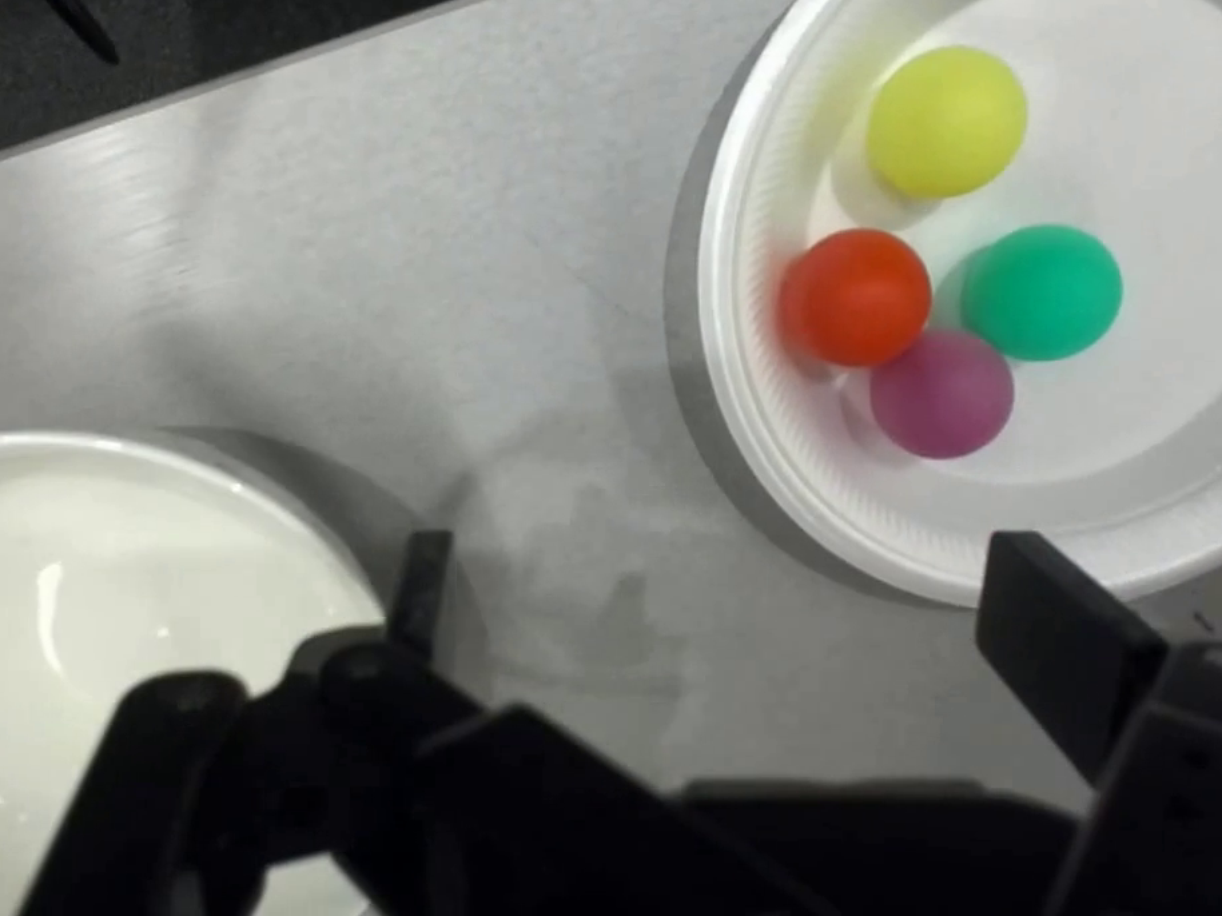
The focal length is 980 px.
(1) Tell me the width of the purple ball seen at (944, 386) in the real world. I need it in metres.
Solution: Approximately 0.036 m
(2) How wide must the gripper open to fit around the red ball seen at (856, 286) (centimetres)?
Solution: Approximately 4.1 cm
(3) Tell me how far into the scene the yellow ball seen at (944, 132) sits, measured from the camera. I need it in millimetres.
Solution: Approximately 264 mm
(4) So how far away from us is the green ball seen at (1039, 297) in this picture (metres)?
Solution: Approximately 0.269 m
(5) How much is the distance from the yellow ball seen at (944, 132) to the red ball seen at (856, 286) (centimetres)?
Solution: Approximately 4.8 cm
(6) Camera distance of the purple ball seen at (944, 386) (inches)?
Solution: Approximately 10.6 in
